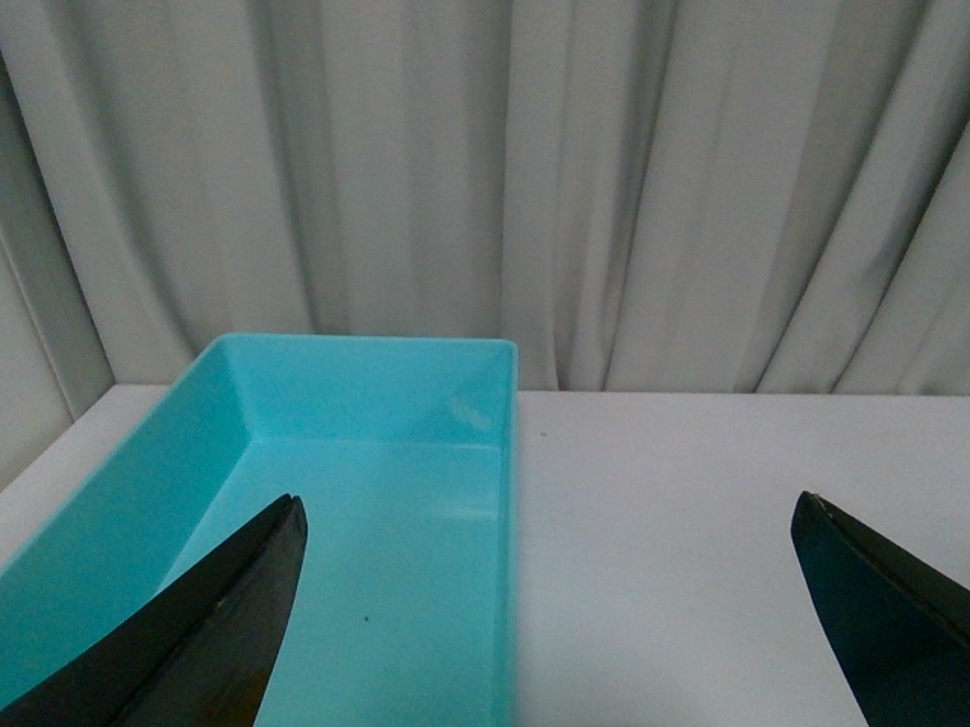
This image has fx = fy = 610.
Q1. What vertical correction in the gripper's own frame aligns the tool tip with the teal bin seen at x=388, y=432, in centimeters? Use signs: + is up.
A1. -24.0

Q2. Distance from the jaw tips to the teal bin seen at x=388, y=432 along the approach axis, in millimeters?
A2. 354

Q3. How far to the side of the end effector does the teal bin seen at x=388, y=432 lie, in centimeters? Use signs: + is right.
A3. -9.2

